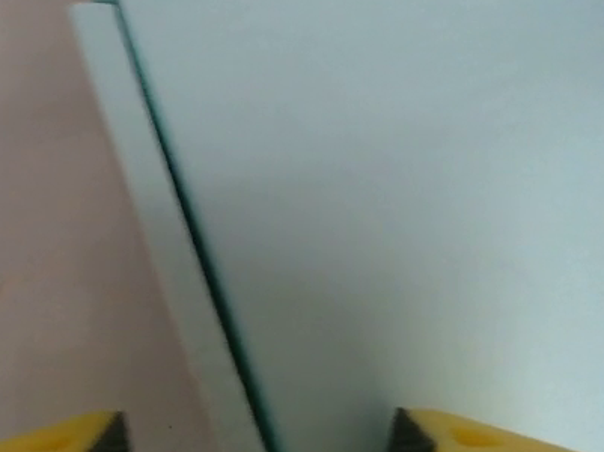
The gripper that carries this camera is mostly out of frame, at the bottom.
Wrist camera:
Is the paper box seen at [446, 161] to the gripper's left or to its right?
Right
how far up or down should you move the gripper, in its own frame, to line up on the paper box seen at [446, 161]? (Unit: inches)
1.5 inches up
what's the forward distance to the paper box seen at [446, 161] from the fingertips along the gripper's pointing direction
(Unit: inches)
1.1 inches
